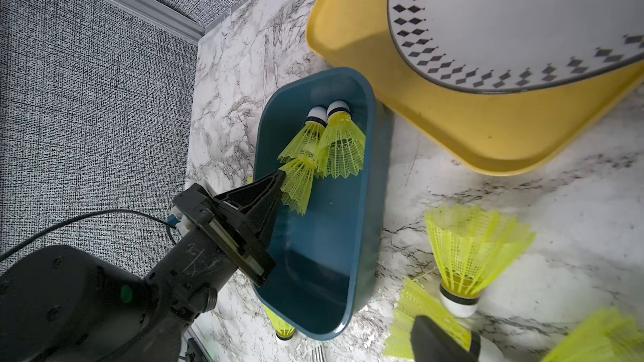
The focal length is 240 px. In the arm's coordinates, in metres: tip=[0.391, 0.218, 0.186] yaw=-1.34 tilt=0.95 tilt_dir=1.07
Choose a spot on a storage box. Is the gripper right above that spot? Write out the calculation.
Storage box: pixel (334, 250)
Spot straight below the gripper: (434, 276)
Error right in the image ≈ -0.111 m
Error up in the image ≈ 0.015 m
Image right, in the arm's axes = (cos(yaw), sin(yaw)) = (cos(-1.34), sin(-1.34)) = (0.229, -0.973)
Image up, in the arm's axes = (-sin(yaw), cos(yaw)) = (0.973, 0.229)
Move = error right * image right + error up * image up = -0.111 * (0.229, -0.973) + 0.015 * (0.973, 0.229) = (-0.011, 0.111) m
Goal = tip + move = (0.391, 0.218) + (-0.011, 0.111) = (0.380, 0.329) m
Length of the move = sqrt((-0.011)^2 + 0.111^2) = 0.112 m
Lined up (within 0.02 m)? 0.112 >= 0.02, so no
